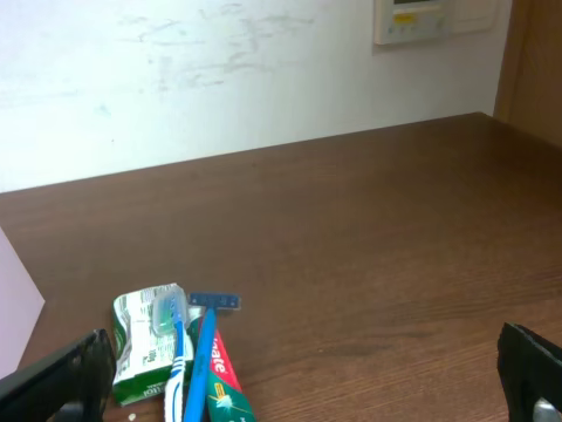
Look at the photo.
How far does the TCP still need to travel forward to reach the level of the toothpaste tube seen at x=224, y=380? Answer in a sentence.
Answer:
Looking down the gripper's axis, the fingertips are behind the toothpaste tube seen at x=224, y=380 by 0.113 m.
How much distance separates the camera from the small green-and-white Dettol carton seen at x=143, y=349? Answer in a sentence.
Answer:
The depth of the small green-and-white Dettol carton is 0.267 m.
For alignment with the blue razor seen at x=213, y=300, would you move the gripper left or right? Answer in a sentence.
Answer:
In the photo, the blue razor seen at x=213, y=300 is found to the left of the gripper.
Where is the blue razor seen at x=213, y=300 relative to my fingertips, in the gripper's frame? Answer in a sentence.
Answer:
The hand-frame displacement from the fingertips to the blue razor seen at x=213, y=300 is 0.067 m to the left, 0.122 m down and 0.175 m forward.
